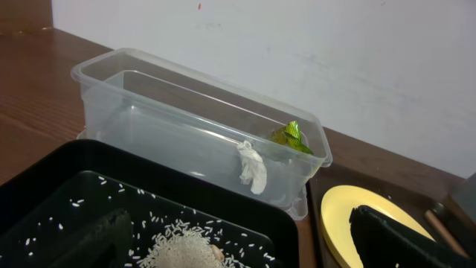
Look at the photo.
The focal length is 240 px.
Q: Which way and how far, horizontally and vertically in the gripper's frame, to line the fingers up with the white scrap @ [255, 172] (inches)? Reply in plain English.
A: Move the gripper 0.8 in right and 4.0 in down.
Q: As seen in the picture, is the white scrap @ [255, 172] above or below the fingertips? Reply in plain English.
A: In the picture, the white scrap @ [255, 172] is above the fingertips.
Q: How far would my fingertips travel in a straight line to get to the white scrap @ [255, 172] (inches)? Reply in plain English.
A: 8.0 in, roughly.
